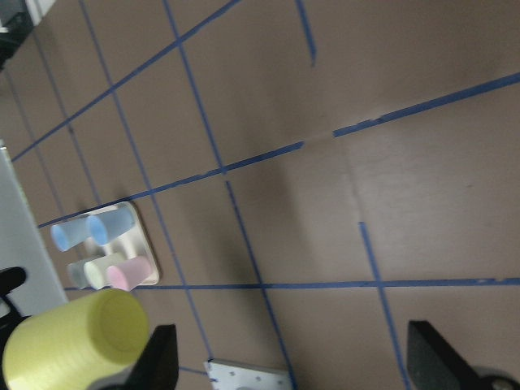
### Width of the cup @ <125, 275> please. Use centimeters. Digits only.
6.8

